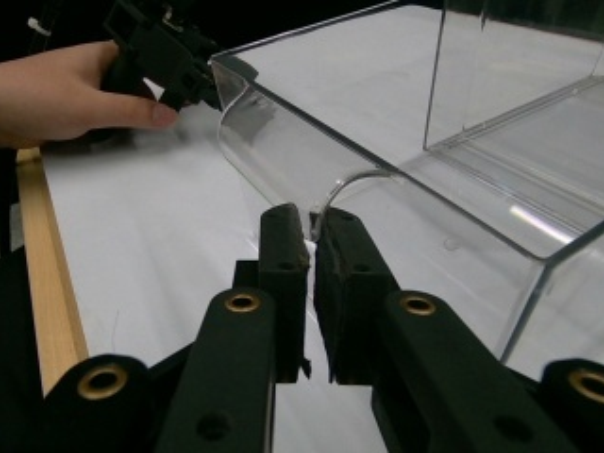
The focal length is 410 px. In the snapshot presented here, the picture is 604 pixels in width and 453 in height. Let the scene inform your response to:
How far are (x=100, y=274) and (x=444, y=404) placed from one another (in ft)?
0.673

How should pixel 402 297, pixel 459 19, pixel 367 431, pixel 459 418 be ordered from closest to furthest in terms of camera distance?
pixel 459 418
pixel 402 297
pixel 367 431
pixel 459 19

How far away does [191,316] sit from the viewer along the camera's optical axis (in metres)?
0.191

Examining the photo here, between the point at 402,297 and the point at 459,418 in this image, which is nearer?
the point at 459,418

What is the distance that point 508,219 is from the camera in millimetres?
229

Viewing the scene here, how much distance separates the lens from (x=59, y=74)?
0.892 feet

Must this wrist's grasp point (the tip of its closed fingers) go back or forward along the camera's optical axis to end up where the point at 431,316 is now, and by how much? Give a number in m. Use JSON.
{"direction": "back", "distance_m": 0.042}

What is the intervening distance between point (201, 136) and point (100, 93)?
79mm

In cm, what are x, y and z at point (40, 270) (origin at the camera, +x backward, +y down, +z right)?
(-24.1, 2.7, -16.2)

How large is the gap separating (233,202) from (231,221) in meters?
0.019

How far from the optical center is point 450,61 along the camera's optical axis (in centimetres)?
24.0

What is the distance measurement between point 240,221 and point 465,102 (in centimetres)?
15.7

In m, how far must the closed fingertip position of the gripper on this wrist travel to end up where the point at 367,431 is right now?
0.080

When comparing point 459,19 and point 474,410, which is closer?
point 474,410

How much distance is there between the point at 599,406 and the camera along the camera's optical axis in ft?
0.187

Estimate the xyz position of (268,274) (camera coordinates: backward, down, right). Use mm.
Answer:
(-78, 9, -6)

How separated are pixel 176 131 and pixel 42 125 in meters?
0.099

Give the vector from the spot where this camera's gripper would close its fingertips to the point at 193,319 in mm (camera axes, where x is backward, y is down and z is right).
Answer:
(-77, 37, -52)

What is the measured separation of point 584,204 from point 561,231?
28mm

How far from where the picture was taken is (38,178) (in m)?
0.318

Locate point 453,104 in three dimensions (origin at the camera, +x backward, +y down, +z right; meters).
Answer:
(-0.261, -0.075, 0.093)

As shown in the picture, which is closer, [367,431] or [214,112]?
[367,431]

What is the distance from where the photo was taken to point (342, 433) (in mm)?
150

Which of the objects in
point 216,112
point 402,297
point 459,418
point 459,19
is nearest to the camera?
point 459,418

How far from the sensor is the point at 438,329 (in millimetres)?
67

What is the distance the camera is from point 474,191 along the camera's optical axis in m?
0.250

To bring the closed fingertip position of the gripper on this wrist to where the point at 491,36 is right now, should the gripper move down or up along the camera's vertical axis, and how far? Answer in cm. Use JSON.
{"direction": "up", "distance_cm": 11.2}
